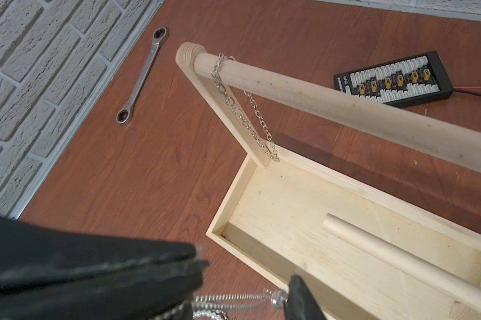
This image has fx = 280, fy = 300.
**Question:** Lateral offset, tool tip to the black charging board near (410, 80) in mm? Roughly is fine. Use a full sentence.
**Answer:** The sideways correction needed to align the end effector with the black charging board is 238 mm to the right.

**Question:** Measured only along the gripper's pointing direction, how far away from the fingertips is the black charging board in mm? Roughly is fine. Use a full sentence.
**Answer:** Along where the gripper points, the separation between its tips and the black charging board is 329 mm.

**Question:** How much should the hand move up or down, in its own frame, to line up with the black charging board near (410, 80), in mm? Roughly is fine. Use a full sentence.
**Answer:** The gripper's vertical error to the black charging board near (410, 80), expressed in its own frame, is 29 mm down.

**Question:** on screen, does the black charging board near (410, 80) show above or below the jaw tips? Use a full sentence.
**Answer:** In the photo, the black charging board near (410, 80) is above the jaw tips.

